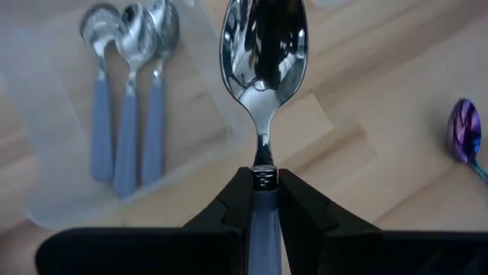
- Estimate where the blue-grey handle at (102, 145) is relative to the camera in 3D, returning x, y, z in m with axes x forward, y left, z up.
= 0.198, 0.116, -0.004
